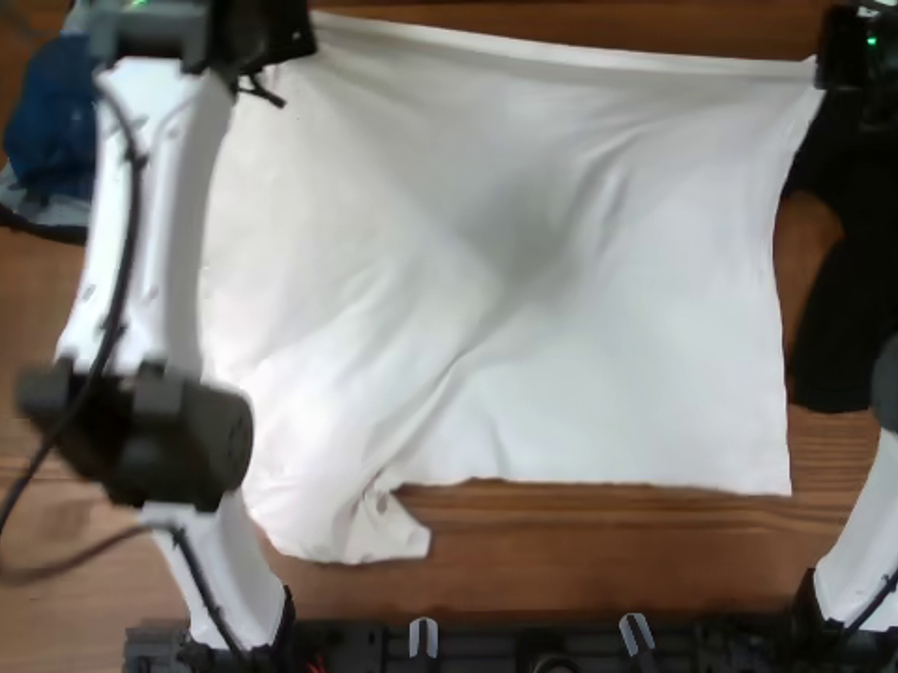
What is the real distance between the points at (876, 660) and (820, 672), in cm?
6.0
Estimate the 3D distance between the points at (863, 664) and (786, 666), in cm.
6.5
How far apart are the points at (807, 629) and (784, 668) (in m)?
0.057
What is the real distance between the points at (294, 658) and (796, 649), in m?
0.417
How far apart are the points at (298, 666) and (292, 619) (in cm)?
4.0
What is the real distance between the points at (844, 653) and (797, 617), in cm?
4.3
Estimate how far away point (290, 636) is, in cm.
69.8
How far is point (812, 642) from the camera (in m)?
0.695
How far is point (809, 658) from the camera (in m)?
0.700
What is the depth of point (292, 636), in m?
0.698
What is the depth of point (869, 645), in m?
0.679
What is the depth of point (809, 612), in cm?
70.8
